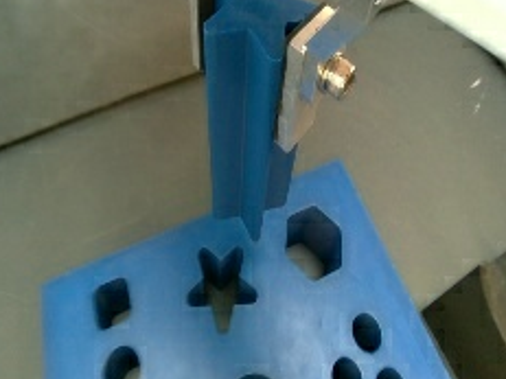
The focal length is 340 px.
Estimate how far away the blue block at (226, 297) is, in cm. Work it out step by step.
True size ≈ 24.3 cm
Edges: (44, 297), (408, 297)
Apparent size = 408 − 44 = 364 px
Distance from the camera = focal length × true size / apparent size = 340 × 24.3 / 364 = 22.7 cm
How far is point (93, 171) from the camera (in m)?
0.325
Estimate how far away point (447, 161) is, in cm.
34.4
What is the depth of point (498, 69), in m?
0.405
